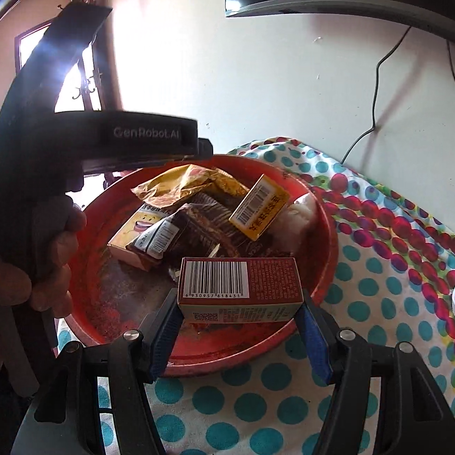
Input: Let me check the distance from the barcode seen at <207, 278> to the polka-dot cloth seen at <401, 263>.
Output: 25.4 cm
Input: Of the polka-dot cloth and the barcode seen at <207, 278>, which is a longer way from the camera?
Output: The polka-dot cloth
